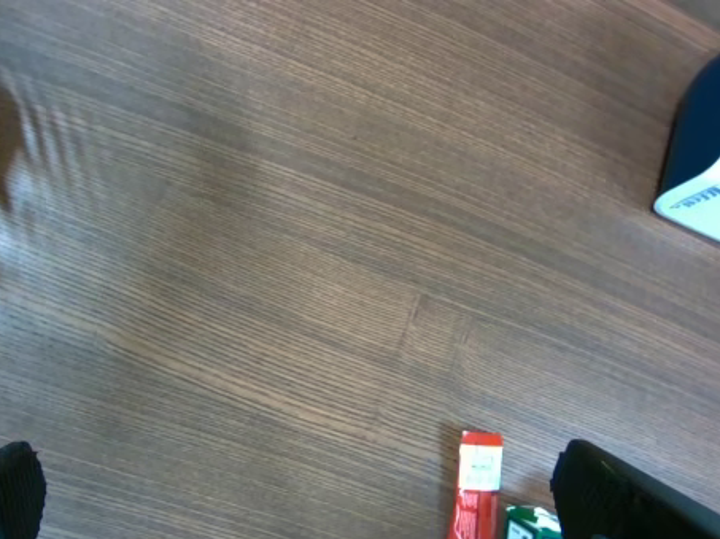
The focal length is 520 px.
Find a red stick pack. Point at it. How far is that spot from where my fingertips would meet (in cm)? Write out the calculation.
Where the fingertips would meet: at (297, 470), depth ≈ 9.5 cm
Red stick pack: at (476, 514), depth ≈ 29.9 cm
Ahead = object depth - fingertip depth = 29.9 - 9.5 = 20.4 cm
Right of the fingertips ≈ 10.2 cm
Down from the fingertips ≈ 9.9 cm
Total distance = √(ahead² + right² + down²) = √(20.4² + 10.2² + 9.9²) = 24.9 cm
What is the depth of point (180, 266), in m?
0.29
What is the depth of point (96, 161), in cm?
29.4
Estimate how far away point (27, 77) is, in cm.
29.3
